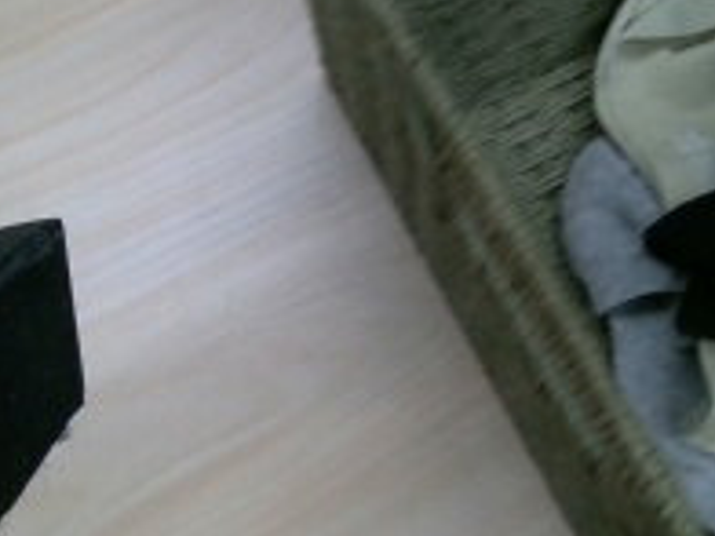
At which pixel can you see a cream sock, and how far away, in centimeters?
(683, 67), 27.7 centimeters

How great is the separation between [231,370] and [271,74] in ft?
0.38

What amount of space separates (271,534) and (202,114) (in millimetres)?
157

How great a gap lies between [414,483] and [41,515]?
0.13 metres

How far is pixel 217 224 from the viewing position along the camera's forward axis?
11.80 inches

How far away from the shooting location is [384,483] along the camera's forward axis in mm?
277

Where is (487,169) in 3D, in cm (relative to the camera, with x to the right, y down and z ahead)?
(2.9, -2.2, 17.1)

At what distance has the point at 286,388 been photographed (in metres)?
0.29

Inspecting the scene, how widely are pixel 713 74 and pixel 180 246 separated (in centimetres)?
20.5

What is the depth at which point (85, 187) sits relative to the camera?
0.31 m

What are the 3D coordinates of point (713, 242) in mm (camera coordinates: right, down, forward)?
(100, -7, 216)

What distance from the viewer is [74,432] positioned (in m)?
0.29

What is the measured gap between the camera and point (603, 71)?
0.903ft

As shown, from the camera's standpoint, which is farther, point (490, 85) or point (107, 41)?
point (107, 41)

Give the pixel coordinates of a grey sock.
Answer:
[647,348]

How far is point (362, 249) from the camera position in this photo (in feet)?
0.97

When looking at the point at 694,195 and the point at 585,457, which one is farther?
the point at 694,195

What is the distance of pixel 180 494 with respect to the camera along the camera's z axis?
0.28 m

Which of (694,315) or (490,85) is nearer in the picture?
(694,315)
